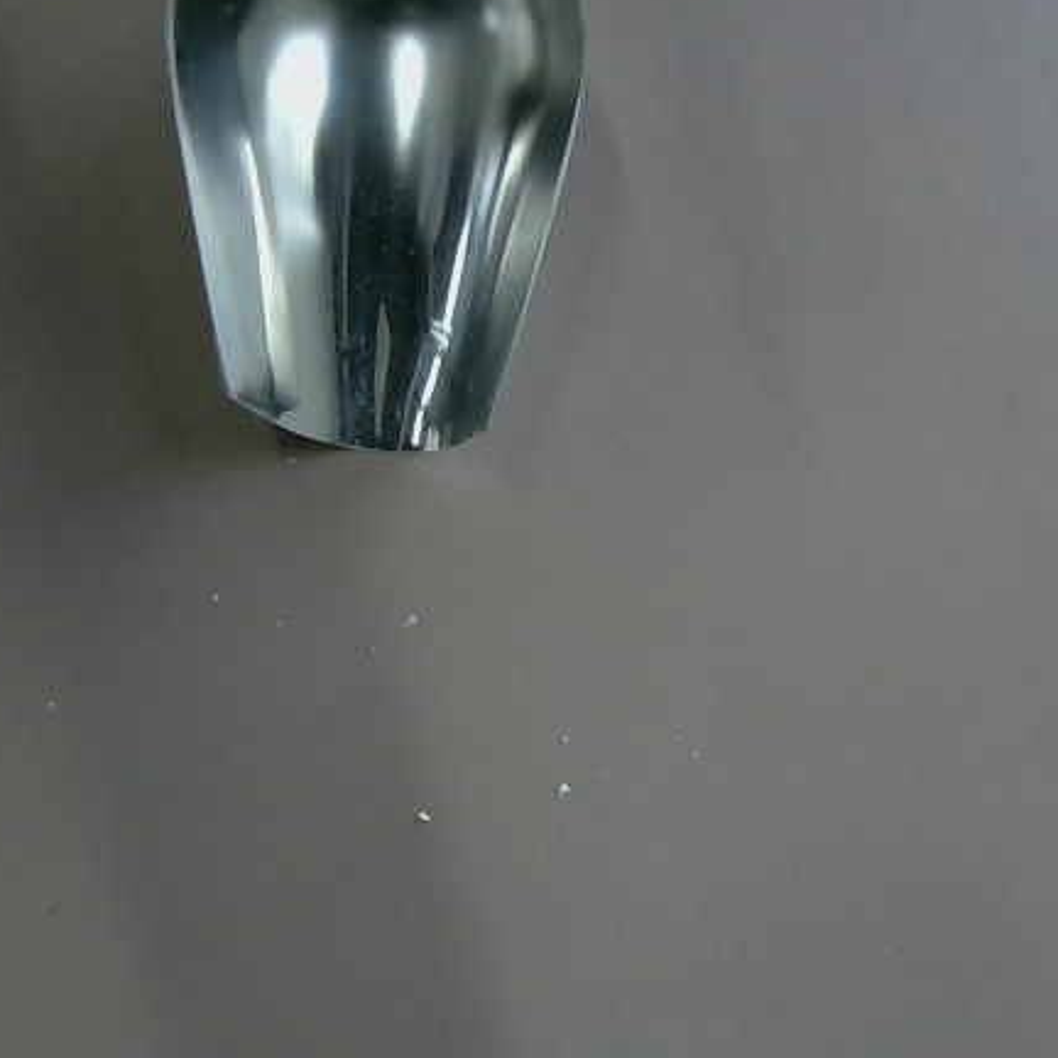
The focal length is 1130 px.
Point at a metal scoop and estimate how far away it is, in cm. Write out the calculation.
Pixel: (373, 165)
Opposite edges: (184, 167), (566, 167)
Apparent size = 566 - 184 = 382 px
Actual size ≈ 9.2 cm
Depth = focal length × actual size / apparent size = 1130 × 9.2 / 382 = 27.2 cm
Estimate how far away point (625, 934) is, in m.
0.319
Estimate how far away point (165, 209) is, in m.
0.302
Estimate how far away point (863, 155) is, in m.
0.305
